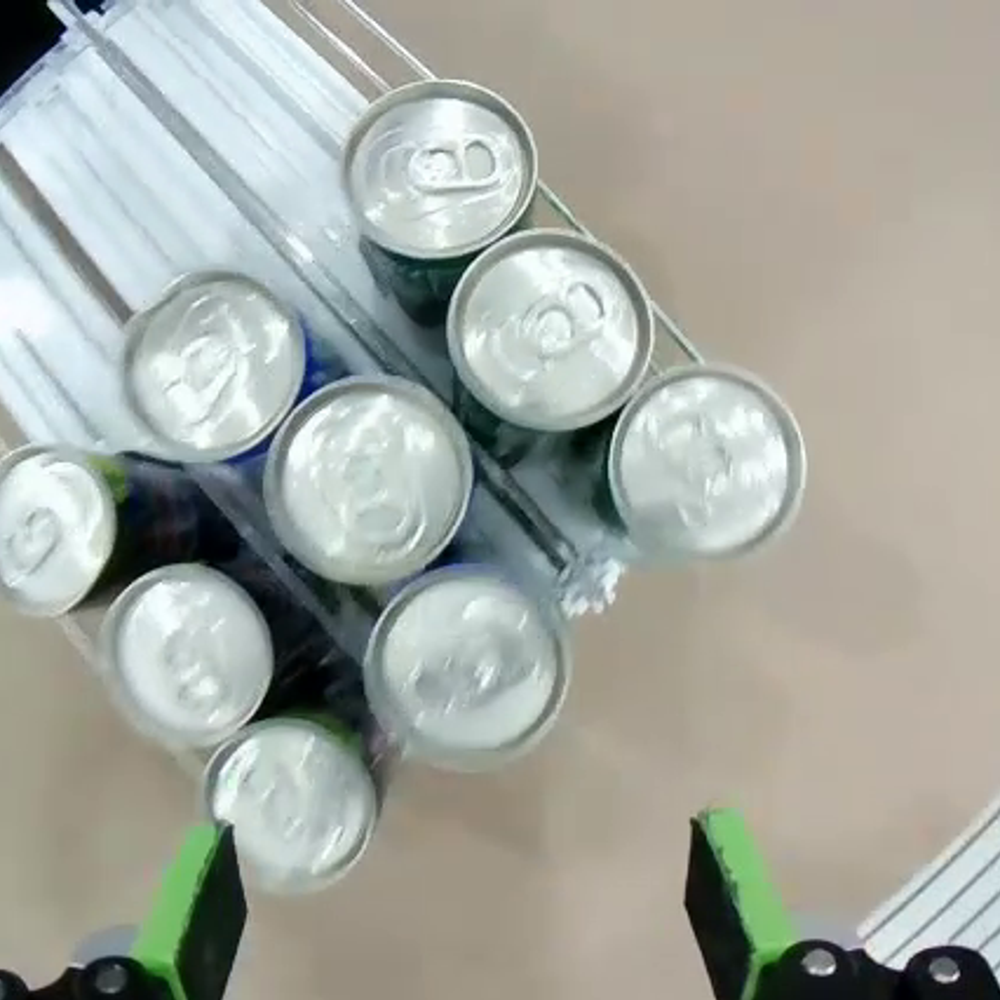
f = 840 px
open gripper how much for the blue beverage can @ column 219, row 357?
4.9 centimetres.
